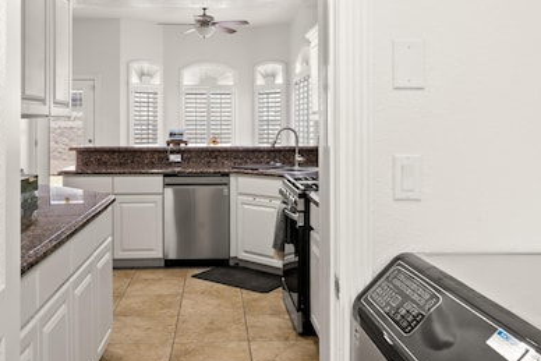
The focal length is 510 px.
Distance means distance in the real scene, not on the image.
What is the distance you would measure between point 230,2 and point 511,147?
5.39 meters

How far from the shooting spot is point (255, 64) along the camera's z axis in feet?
26.7

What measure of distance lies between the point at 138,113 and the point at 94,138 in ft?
2.62

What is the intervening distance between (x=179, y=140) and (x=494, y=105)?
4.24m

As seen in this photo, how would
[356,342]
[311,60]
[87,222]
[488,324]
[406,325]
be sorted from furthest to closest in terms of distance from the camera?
[311,60]
[87,222]
[356,342]
[406,325]
[488,324]

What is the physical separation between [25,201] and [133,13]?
5478mm

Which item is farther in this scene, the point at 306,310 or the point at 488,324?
the point at 306,310

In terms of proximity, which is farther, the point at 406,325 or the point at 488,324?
the point at 406,325

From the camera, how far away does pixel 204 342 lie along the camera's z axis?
3116mm

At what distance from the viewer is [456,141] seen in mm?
1340

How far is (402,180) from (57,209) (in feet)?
5.74

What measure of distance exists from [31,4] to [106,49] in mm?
5368

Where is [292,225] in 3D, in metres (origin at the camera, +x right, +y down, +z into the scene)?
(0.13, 0.28, 3.28)

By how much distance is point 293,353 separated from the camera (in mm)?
2987

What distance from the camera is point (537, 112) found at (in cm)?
135

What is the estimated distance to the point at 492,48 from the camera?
133 cm

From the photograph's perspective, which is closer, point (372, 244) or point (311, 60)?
point (372, 244)

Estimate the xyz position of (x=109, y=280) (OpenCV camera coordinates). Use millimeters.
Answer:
(-886, 547, 2782)

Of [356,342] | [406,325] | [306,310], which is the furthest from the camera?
[306,310]

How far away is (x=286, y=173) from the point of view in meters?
4.15

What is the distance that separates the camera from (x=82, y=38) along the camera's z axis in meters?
7.17

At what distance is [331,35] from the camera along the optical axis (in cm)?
134

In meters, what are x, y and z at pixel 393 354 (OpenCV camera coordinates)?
(0.24, 0.34, 1.05)
